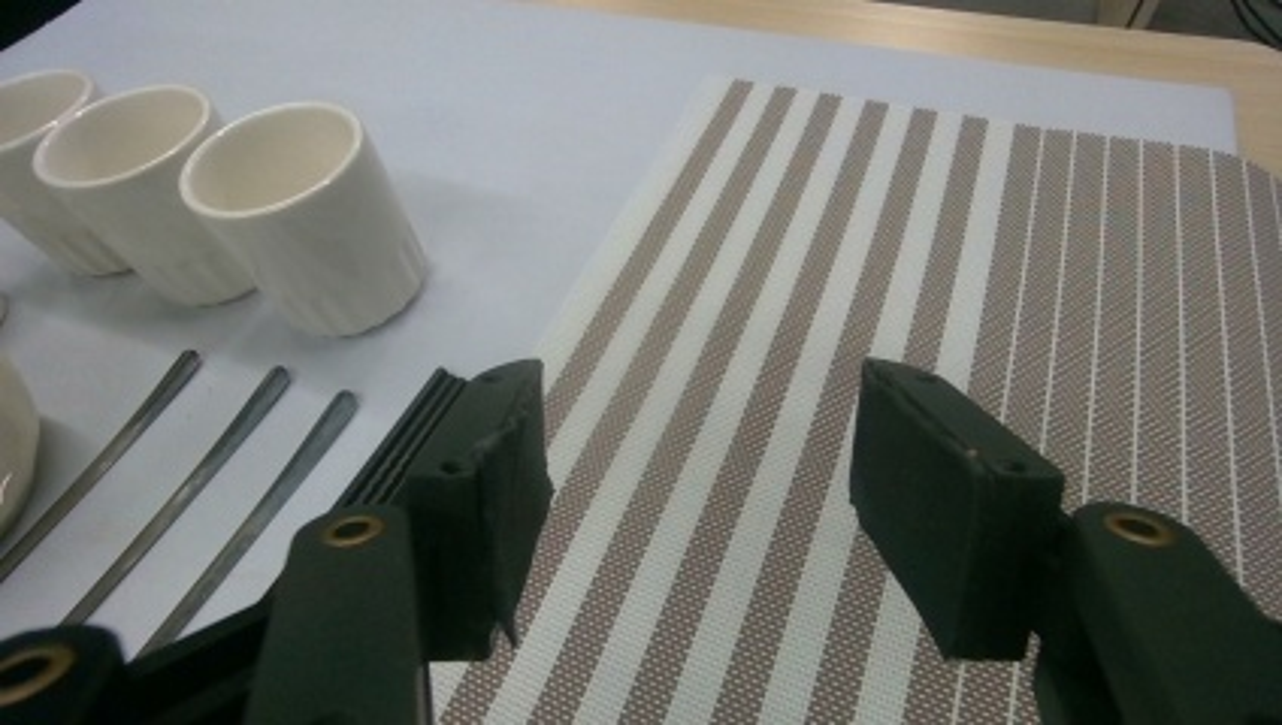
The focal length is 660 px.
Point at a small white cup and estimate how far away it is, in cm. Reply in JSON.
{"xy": [318, 188], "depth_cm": 21.0}
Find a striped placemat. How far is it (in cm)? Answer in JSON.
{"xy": [1047, 264], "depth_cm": 25.0}
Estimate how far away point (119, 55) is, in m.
0.43
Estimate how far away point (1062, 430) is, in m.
0.21
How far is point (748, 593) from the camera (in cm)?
19.0
